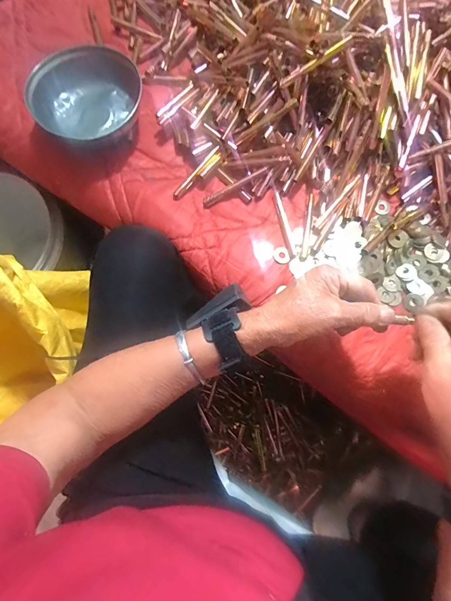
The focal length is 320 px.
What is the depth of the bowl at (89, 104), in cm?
43.3
